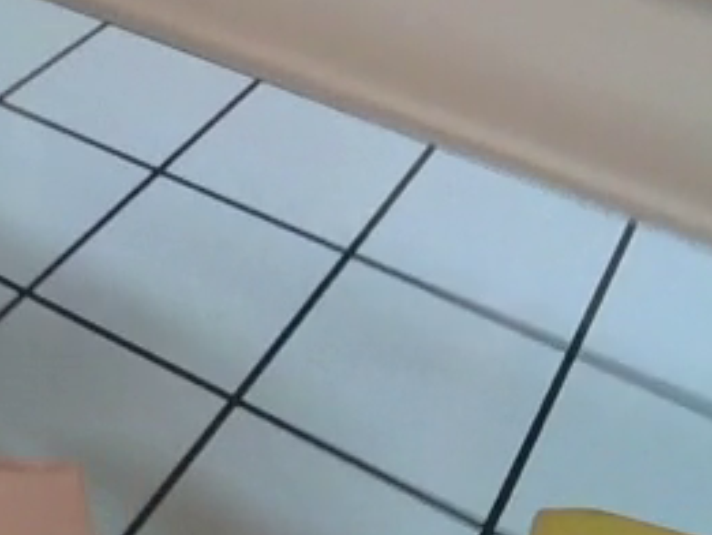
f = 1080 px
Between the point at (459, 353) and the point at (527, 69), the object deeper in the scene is the point at (527, 69).
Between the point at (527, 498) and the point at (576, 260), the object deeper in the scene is the point at (576, 260).
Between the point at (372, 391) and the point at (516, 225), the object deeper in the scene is the point at (516, 225).
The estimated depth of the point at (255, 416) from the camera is 40 cm.
